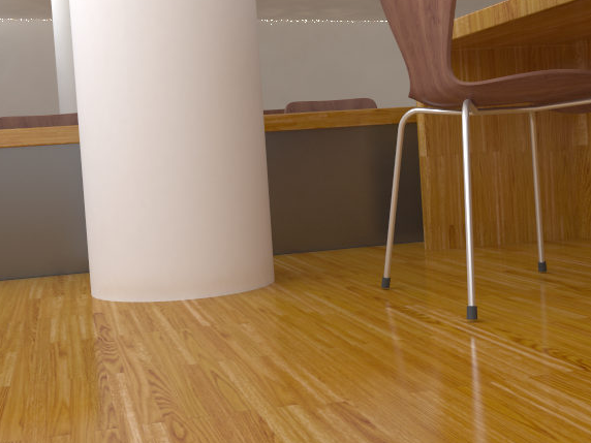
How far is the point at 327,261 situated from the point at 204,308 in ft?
2.22

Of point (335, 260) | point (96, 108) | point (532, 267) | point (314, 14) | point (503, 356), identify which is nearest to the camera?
point (503, 356)

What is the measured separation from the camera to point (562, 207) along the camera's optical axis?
8.65ft

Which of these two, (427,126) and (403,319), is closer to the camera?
(403,319)

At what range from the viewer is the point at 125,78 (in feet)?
6.30

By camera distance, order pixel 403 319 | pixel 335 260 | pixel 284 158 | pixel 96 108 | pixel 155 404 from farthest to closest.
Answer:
1. pixel 284 158
2. pixel 335 260
3. pixel 96 108
4. pixel 403 319
5. pixel 155 404

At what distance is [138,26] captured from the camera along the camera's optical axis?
1.90m

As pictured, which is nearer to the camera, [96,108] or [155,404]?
[155,404]

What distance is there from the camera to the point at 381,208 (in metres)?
2.76

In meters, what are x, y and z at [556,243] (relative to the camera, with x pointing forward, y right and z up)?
(2.53, 0.72, -0.06)

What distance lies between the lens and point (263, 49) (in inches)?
539

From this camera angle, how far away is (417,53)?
1.71m

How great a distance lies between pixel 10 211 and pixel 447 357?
5.18 ft

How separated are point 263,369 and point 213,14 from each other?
0.93m

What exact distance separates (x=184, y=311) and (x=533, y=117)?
32.3 inches

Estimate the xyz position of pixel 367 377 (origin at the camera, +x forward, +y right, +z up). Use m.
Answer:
(1.20, 0.09, -0.20)

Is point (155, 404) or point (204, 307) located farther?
point (204, 307)

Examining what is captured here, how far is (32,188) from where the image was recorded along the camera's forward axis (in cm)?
250

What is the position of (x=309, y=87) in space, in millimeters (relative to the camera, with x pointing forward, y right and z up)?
(13910, 212, 2049)

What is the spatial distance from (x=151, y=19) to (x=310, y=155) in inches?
35.4

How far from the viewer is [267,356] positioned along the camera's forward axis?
1.36 meters

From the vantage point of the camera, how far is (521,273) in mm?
2025

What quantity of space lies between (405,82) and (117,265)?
12.7 metres
